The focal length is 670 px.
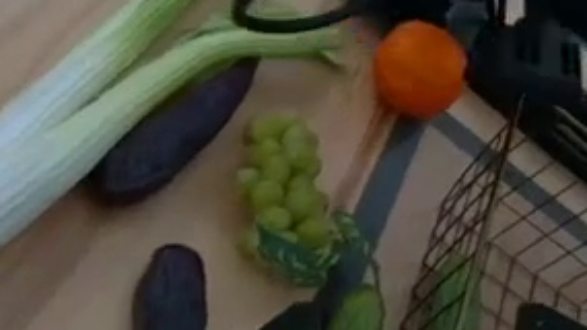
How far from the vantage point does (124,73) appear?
0.42 meters

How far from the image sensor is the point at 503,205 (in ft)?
1.82

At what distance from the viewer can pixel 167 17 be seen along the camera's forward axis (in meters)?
0.45

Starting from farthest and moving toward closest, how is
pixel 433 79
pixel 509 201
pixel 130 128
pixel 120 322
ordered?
pixel 509 201 > pixel 433 79 > pixel 130 128 > pixel 120 322

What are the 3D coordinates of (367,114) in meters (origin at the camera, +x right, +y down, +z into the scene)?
(0.060, -0.039, 0.531)

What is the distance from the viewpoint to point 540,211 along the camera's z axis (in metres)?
0.57

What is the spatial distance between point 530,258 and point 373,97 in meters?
0.19

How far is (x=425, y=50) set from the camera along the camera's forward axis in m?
0.51

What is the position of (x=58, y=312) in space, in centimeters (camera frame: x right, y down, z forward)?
(-12.2, 7.8, 36.0)

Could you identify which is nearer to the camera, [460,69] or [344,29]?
[460,69]

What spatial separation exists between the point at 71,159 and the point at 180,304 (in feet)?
0.31

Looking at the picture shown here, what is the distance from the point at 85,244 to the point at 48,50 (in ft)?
0.42

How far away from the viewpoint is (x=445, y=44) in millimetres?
511

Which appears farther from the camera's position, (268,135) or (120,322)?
(268,135)

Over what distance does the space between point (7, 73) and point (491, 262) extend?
0.36 meters

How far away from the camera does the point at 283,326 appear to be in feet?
0.31

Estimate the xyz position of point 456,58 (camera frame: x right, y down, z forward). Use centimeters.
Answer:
(12.7, -8.1, 51.3)

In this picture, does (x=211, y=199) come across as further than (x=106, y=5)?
No

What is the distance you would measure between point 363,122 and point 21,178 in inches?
10.44

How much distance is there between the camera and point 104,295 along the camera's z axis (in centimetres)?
37.4

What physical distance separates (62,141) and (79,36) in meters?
0.11

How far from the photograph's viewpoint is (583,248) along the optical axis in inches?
22.79

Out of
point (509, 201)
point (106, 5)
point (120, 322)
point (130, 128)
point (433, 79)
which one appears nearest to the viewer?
point (120, 322)
